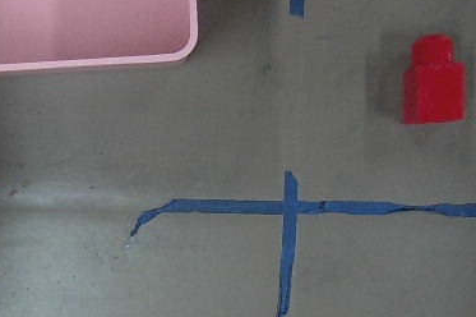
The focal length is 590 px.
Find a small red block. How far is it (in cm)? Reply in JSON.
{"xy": [435, 77], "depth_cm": 38.2}
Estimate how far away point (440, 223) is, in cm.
42.8
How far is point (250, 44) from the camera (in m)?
0.412
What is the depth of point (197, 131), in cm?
42.4
